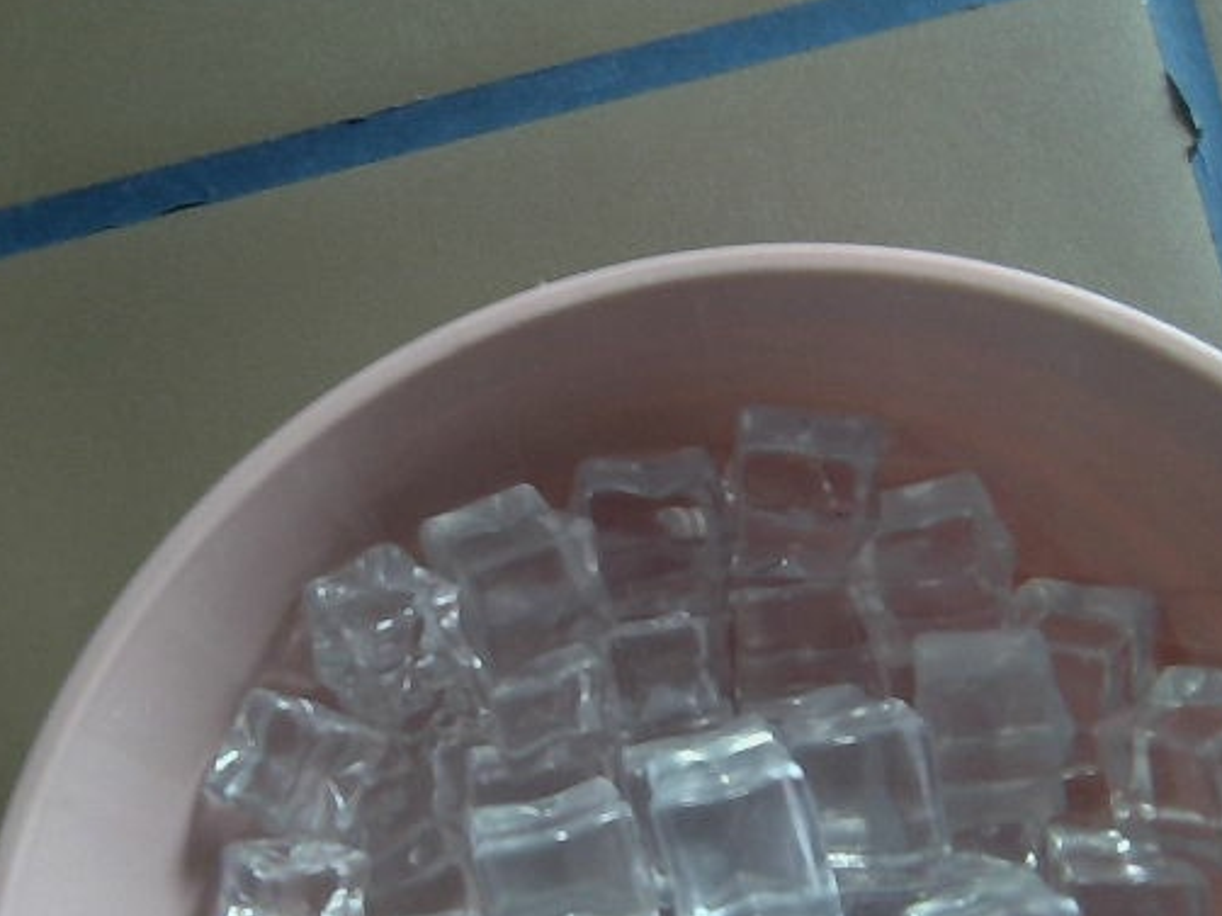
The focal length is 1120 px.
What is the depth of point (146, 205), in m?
0.235
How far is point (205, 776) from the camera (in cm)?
17.0
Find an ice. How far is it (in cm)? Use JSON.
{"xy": [1211, 754], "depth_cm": 17.0}
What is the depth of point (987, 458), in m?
0.176
